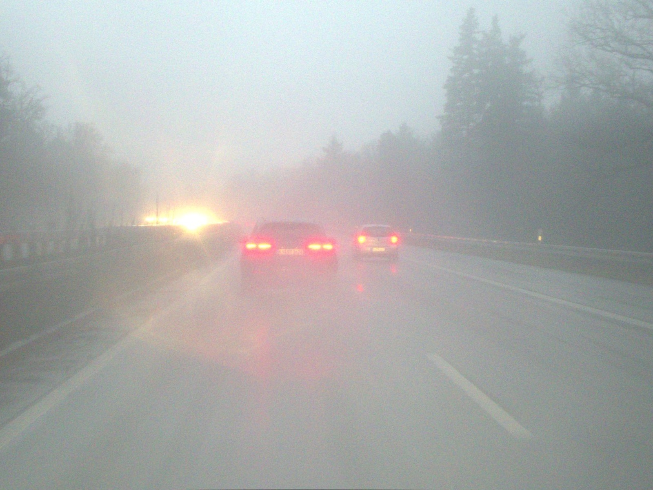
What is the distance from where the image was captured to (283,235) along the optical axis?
25326 millimetres

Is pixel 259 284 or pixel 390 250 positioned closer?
pixel 259 284

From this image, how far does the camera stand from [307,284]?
82.7 feet

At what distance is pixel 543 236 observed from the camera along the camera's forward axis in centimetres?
5331

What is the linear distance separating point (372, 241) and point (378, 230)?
1.57 feet

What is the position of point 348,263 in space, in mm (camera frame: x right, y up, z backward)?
(392, -343, -25322)

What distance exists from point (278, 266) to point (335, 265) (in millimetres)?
1023

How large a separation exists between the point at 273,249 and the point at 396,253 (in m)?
27.0

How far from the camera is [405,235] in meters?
52.2

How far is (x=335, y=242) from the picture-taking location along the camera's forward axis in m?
25.3

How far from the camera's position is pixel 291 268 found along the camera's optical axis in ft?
83.0

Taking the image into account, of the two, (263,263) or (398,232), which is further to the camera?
(398,232)

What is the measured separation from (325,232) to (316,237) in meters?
0.19

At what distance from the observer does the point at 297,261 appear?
83.0 ft

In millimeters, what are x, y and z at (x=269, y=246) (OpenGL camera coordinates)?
(-1037, -31, -25308)

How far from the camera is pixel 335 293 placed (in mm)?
25302

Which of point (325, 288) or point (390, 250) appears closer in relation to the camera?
point (325, 288)

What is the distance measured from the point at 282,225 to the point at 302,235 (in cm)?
41

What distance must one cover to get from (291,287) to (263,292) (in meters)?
0.52

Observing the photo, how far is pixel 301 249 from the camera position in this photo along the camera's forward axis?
2531 cm

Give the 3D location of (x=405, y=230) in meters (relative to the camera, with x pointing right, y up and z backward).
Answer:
(2.94, 0.52, -52.28)
